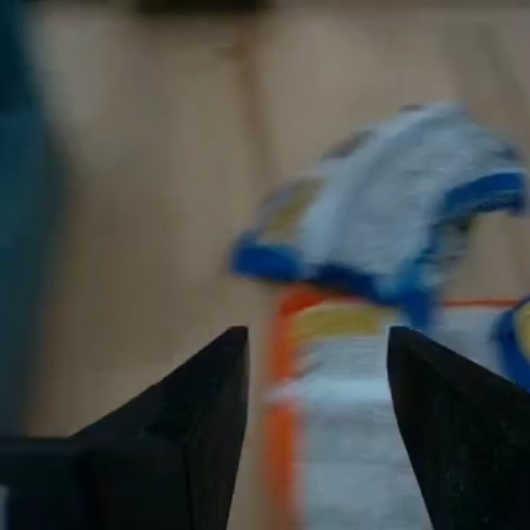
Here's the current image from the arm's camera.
Operator: Which way, up or down in the image, would the orange-white packet at (327, 440) have to slide to end up at the blue-silver packet at (399, 206)? Return JSON.
Robot: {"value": "up"}
Operator: To back the gripper away from the blue-silver packet at (399, 206) along the image's horizontal axis, should it move left or right? Return JSON.
Robot: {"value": "left"}
